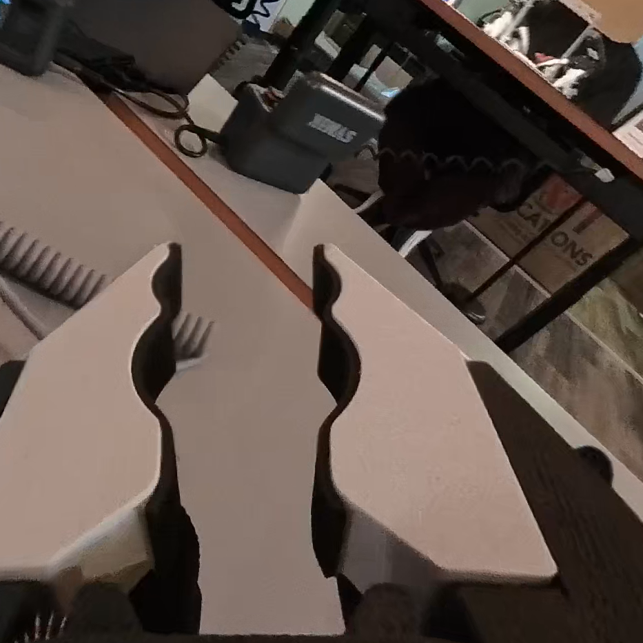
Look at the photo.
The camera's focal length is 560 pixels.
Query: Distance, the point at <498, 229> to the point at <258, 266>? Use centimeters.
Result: Measured point to point, the point at <498, 229> and the point at <258, 266> are 365.0 cm apart.
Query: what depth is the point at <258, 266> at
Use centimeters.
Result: Measured from the camera, the point at <258, 266> is 32.2 cm away.
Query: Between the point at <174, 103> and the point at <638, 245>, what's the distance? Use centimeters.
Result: The Euclidean distance from the point at <174, 103> to the point at <638, 245> measures 162.2 cm.
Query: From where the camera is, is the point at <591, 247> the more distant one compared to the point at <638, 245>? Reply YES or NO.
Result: YES
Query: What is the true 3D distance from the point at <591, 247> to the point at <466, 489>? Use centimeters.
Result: The distance separating the point at <591, 247> and the point at <466, 489> is roughly 395.0 cm.
